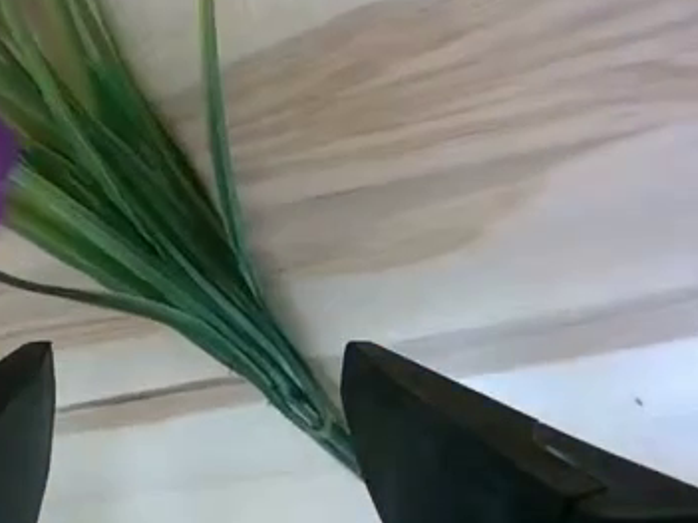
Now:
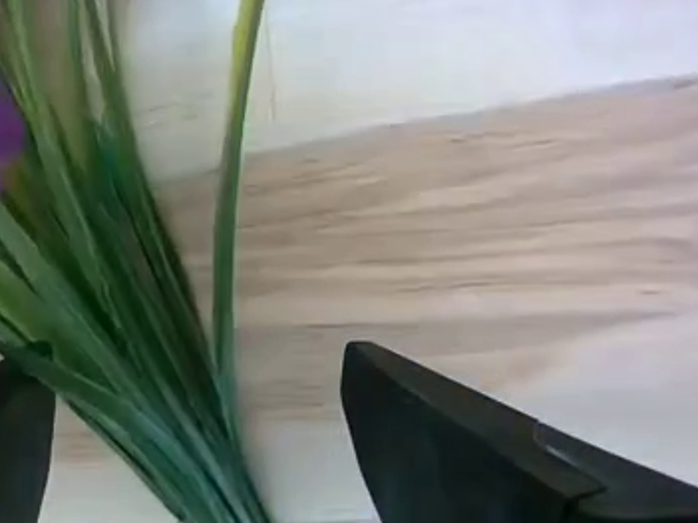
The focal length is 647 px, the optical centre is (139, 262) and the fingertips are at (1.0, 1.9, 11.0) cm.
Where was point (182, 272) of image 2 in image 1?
[193, 173]
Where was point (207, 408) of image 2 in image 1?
[235, 284]
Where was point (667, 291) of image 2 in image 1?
[644, 110]
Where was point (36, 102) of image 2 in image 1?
[34, 68]
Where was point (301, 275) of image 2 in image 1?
[299, 156]
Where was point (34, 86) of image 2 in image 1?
[29, 54]
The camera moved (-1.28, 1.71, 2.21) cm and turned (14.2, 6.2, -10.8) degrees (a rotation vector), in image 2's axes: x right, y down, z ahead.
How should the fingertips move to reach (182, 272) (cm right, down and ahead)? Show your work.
Match in image 1: (193, 173)
Lens distortion: small
Corrected for the turn = (193, 173) rotated by (-14.2, -6.2, 10.8) degrees = (123, 338)
Disparity in y = 338 - 272 = 66 px
Pixels from centre = 338 - 262 = 76 px
Depth = (focal length · move down - pixels from centre · move ahead) / disparity = (647 · 1.71 - 76 · 2.21) / 66 = (1106.37 - 167.96) / 66 = 938.41 / 66 = 14.2 cm
Right of the camera = (x - centre x) · depth / focal length = (182 - 139) · 14.2 / 647 = 0.9 cm
Down from the camera = (y - centre y) · depth / focal length = (272 - 262) · 14.2 / 647 = 0.2 cm
From the fingertips = (right, down, depth) - fingertips = (0.9, 0.2, 14.2) - (1.0, 1.9, 11.0) = (-0.1, -1.7, 3.2) cm
Between the fingers? no
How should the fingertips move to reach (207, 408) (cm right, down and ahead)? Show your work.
Match in image 1: (235, 284)
Lens distortion: small
Corrected for the turn = (235, 284) rotated by (-14.2, -6.2, 10.8) degrees = (145, 459)
Disparity in x = 145 - 207 = -62 px
Pixels from centre = 145 - 139 = 6 px
Depth = (focal length · move right - pixels from centre · move ahead) / disparity = (647 · (-1.28) - 6 · 2.21) / (-62) = (-828.16 - 13.26) / (-62) = -841.42 / (-62) = 13.6 cm
Right of the camera = (x - centre x) · depth / focal length = (207 - 139) · 13.6 / 647 = 1.4 cm
Down from the camera = (y - centre y) · depth / focal length = (408 - 262) · 13.6 / 647 = 3.1 cm
From the fingertips = (right, down, depth) - fingertips = (1.4, 3.1, 13.6) - (1.0, 1.9, 11.0) = (0.4, 1.2, 2.6) cm
Between the fingers? no
